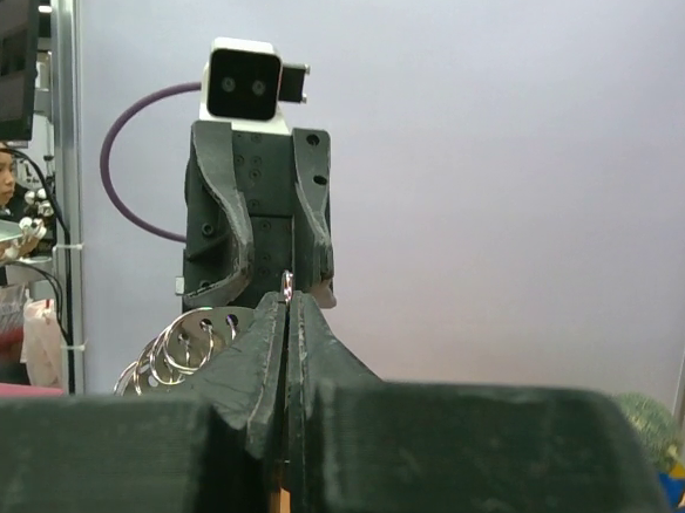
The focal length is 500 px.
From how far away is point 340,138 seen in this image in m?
0.752

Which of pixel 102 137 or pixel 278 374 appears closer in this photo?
pixel 278 374

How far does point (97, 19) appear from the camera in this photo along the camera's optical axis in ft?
2.172

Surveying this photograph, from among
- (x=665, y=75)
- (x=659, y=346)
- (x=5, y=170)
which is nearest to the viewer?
(x=665, y=75)

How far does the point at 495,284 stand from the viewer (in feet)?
2.747

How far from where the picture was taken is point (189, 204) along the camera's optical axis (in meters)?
0.255

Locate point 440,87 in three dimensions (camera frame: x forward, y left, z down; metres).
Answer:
(0.760, -0.143, -0.252)

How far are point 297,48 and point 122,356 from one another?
0.535 metres

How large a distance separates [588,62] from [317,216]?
0.734 m

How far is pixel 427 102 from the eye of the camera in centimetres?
76.2

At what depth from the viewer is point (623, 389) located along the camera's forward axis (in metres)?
0.911

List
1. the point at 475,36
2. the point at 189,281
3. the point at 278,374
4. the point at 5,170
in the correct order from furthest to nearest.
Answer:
1. the point at 5,170
2. the point at 475,36
3. the point at 189,281
4. the point at 278,374

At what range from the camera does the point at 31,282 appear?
696mm

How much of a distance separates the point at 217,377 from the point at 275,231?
0.190m

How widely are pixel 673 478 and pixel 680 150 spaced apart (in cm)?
48.7

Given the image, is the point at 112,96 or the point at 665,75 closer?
the point at 112,96

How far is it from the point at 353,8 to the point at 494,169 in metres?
0.319

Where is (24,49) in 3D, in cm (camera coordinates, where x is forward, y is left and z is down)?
(52.4, 35.8, -23.4)

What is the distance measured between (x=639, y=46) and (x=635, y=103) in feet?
0.274

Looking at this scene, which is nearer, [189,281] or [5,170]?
[189,281]

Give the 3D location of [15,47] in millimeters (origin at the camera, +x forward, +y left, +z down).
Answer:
(536, 377, -242)

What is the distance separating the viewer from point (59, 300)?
2.278ft

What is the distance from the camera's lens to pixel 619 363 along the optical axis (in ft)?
2.958
